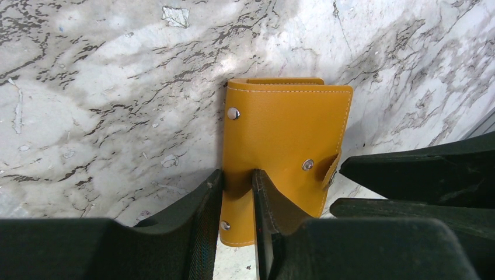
Please say distance from gripper finger tip until the card holder @ [286, 134]. (in metres) Reply in plain English.
Answer: The card holder @ [286, 134] sits 0.037 metres from the gripper's fingertips.
